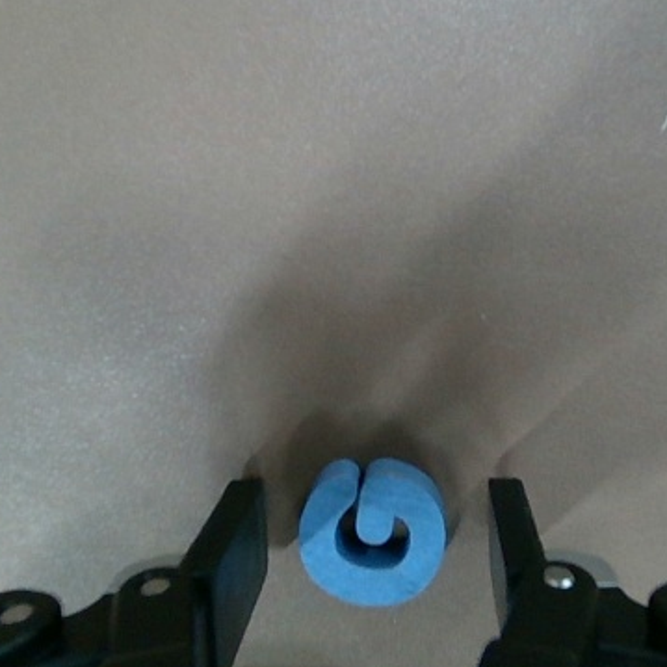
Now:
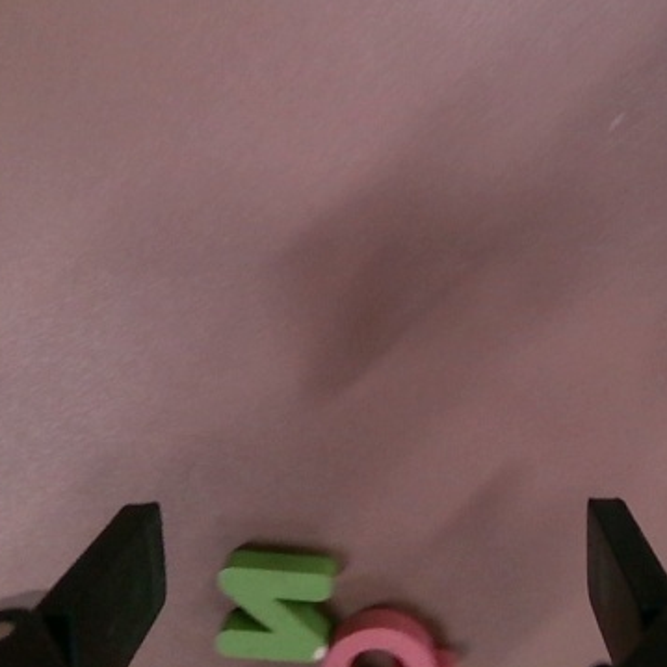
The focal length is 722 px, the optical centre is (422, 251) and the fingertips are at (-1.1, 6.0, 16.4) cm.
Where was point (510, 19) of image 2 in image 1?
out of view
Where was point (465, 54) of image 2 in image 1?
[469, 46]
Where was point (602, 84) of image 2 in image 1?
[648, 73]
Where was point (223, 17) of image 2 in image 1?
[157, 21]
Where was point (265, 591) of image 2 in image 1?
out of view
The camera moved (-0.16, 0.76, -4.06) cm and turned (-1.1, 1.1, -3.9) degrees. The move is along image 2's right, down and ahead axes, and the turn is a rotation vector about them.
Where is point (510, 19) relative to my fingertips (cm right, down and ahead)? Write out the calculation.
Match in image 1: out of view, so can't triangulate
Depth by eye ≈ 17.9 cm
Right of the camera = (x - centre x) * depth / focal length = (510 - 422) * 17.9 / 722 = 2.2 cm
Down from the camera = (y - centre y) * depth / focal length = (19 - 251) * 17.9 / 722 = -5.8 cm
From the fingertips = (right, down, depth) - fingertips = (2.2, -5.8, 17.9) - (-1.1, 6.0, 16.4) = (3.3, -11.8, 1.5) cm
Between the fingers? no
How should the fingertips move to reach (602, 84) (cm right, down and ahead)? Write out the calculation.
Match in image 1: (648, 73)
Lens distortion: small
Without the rotation = (648, 73) rotated by (1.1, -1.1, 3.9) degrees = (646, 75)
Parallax in x = 646 - 602 = 44 px
Pixels from centre = 646 - 422 = 224 px
Depth = (focal length * move right - pixels from centre * move ahead) / parallax = (722 * (-0.16) - 224 * (-4.06)) / 44 = (-115.52 - (-909.44)) / 44 = 793.92 / 44 = 18.0 cm
Right of the camera = (x - centre x) * depth / focal length = (602 - 422) * 18.0 / 722 = 4.5 cm
Down from the camera = (y - centre y) * depth / focal length = (84 - 251) * 18.0 / 722 = -4.2 cm
From the fingertips = (right, down, depth) - fingertips = (4.5, -4.2, 18.0) - (-1.1, 6.0, 16.4) = (5.6, -10.2, 1.6) cm
Between the fingers? no
